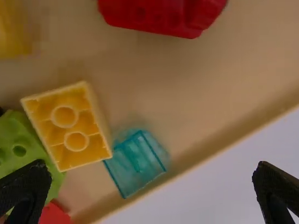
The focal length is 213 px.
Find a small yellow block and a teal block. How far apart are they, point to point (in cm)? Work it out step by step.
Small yellow block: pixel (66, 123), depth ≈ 11.2 cm
Teal block: pixel (136, 163), depth ≈ 13.3 cm
Gap in the image plane ≈ 4.5 cm
Depth gap = 13.3 - 11.2 = 2.1 cm
Straight-line distance = sqrt(gap in the image plane^2 + depth gap^2) = sqrt(4.5^2 + 2.1^2) = 5.0 cm
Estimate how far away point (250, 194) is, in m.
0.190
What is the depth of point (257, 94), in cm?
14.8
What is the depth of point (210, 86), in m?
0.140
